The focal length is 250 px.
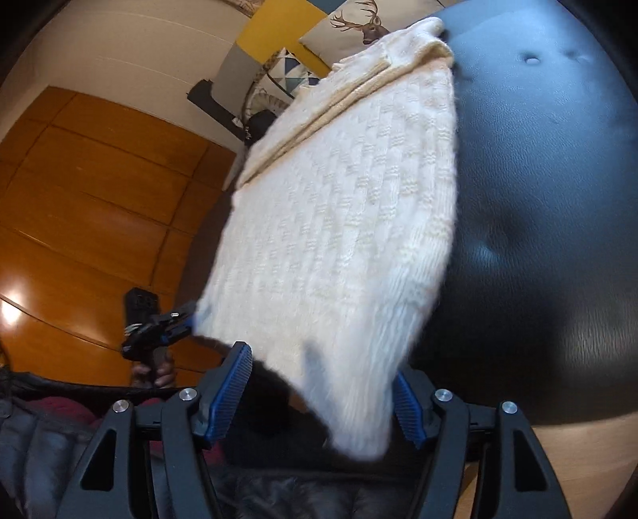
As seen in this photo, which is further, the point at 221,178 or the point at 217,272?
the point at 221,178

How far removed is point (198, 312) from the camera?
40.8 centimetres

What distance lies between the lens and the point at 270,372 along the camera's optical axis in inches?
8.21

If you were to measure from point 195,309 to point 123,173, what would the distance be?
4.687 ft

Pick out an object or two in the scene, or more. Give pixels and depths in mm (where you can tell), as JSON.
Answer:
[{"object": "black bag", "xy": [261, 121], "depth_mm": 828}, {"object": "sweater", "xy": [351, 223], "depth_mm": 183}, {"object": "patterned cushion", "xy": [290, 67]}]

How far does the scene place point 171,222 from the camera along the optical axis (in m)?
1.264

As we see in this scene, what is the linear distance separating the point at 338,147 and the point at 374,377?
0.767 feet

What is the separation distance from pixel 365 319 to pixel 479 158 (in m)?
0.126

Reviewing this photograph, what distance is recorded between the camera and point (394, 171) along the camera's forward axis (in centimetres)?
16.5

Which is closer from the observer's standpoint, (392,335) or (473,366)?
(473,366)

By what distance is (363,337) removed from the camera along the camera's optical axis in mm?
138

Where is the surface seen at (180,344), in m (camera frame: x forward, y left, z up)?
(1.250, 0.790, -0.385)

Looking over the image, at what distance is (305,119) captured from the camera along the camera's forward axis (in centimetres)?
31.8

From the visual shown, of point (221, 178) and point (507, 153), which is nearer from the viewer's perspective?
point (507, 153)

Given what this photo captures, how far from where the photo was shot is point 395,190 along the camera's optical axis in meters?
0.158

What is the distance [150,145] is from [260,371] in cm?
174.1

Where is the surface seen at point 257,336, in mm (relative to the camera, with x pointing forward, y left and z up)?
(244, 59, -59)

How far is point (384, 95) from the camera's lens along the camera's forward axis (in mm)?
211
